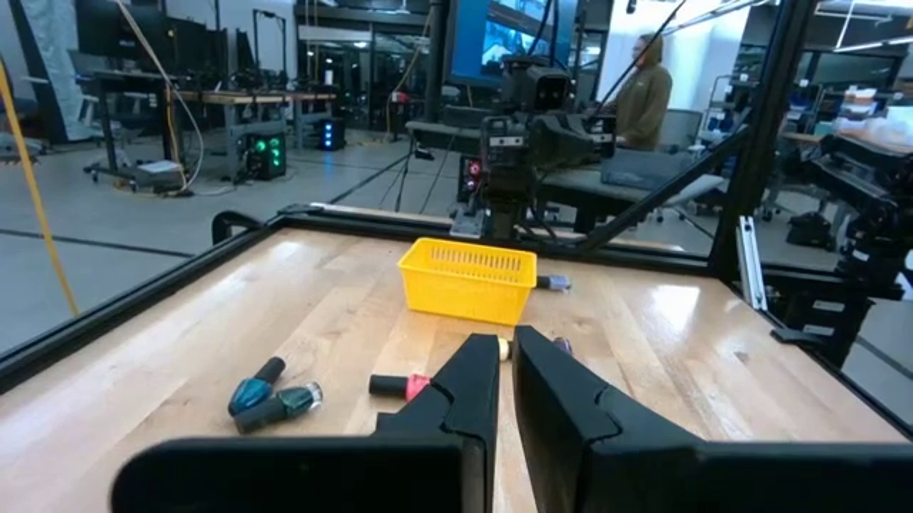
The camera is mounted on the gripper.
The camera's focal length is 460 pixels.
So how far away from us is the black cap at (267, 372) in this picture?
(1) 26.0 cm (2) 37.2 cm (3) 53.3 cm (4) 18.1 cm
2
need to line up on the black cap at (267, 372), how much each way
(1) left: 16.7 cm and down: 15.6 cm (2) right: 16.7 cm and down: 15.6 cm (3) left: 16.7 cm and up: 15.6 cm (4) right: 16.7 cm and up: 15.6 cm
1
